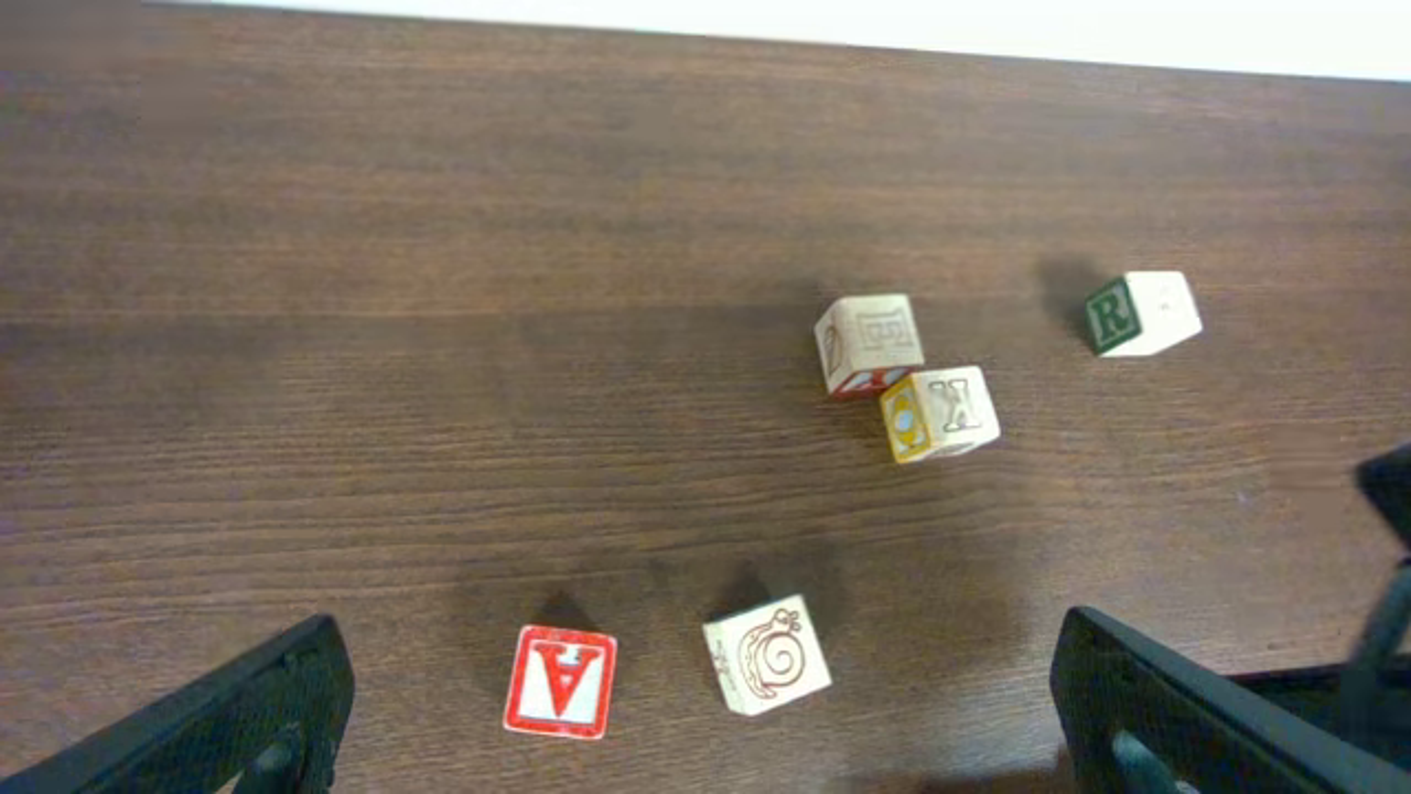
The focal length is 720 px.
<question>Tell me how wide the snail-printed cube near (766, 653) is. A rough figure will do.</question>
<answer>4 centimeters</answer>
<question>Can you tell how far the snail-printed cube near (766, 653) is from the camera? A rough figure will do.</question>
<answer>23 centimeters</answer>
